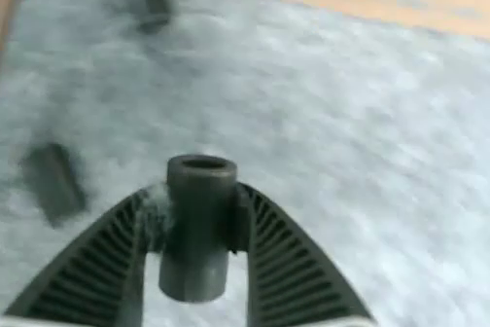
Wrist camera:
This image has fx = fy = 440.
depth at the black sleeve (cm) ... 11.4
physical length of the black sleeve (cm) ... 3.9
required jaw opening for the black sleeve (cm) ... 1.9
